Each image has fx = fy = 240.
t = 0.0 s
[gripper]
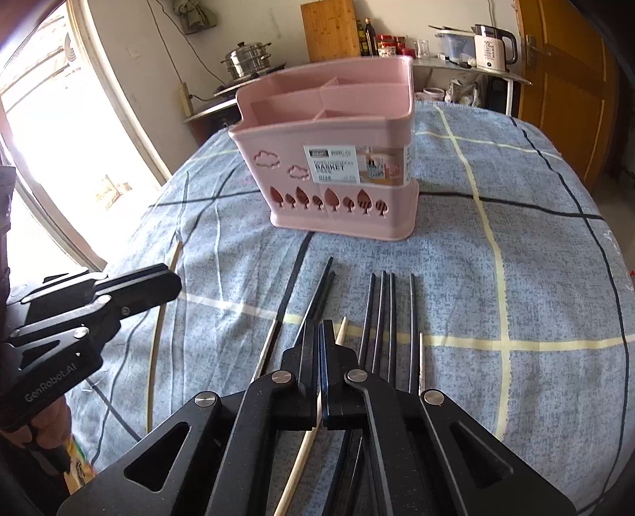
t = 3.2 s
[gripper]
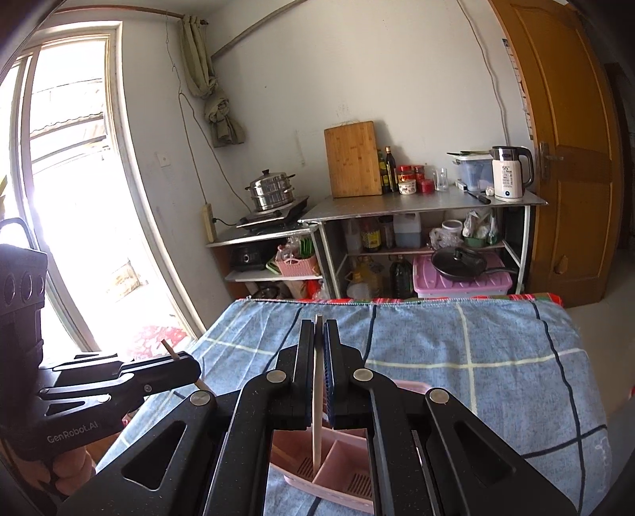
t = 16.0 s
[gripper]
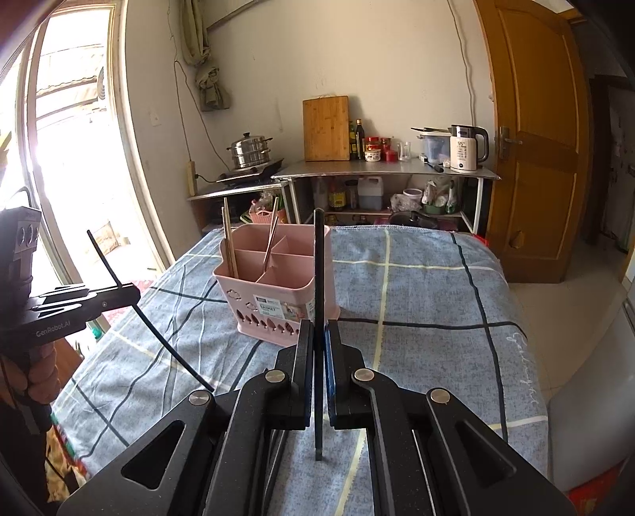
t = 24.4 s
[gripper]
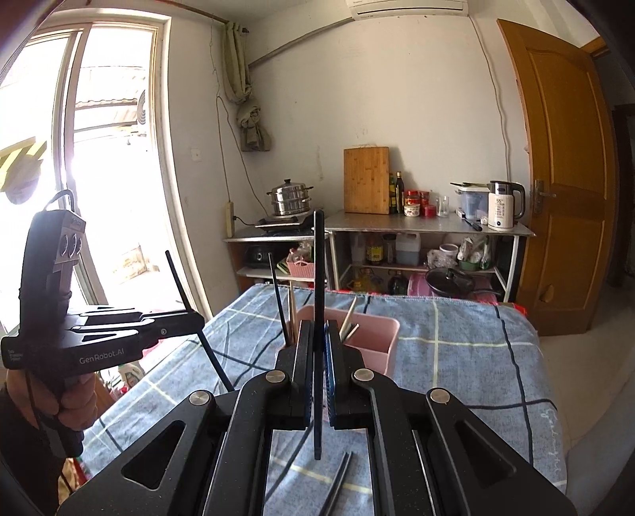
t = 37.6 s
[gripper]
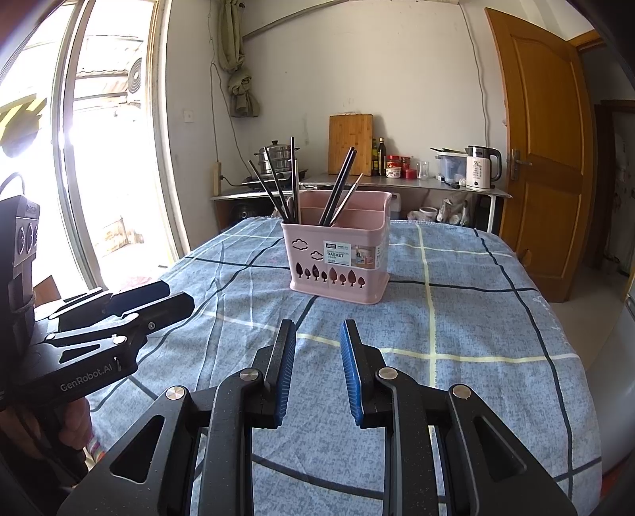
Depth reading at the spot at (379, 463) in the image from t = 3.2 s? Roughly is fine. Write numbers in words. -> four centimetres
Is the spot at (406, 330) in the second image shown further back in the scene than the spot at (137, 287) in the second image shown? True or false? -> false
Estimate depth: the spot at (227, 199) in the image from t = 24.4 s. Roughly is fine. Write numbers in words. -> one hundred fifty-two centimetres
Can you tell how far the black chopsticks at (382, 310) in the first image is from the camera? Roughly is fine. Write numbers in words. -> sixteen centimetres
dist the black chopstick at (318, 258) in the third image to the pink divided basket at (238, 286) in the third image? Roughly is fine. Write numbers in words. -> twenty-one centimetres
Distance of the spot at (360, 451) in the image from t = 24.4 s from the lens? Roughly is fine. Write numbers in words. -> twenty-five centimetres
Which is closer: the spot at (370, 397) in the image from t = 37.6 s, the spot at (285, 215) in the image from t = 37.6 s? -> the spot at (370, 397) in the image from t = 37.6 s
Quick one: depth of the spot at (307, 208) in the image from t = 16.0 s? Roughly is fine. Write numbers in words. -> one hundred fifty centimetres
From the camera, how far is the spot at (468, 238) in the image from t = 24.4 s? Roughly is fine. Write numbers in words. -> one hundred twenty-one centimetres
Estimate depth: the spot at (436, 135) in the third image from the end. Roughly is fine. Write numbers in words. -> one hundred seven centimetres
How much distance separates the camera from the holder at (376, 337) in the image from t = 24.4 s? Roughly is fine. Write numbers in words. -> thirty-one centimetres
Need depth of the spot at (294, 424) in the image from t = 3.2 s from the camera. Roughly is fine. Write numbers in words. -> six centimetres
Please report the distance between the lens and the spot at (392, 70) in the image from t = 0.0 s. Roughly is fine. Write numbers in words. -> fifteen centimetres
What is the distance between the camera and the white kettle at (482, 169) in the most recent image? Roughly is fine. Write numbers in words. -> ninety-five centimetres
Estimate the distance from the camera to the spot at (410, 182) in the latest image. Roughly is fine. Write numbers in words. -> one hundred twenty-six centimetres
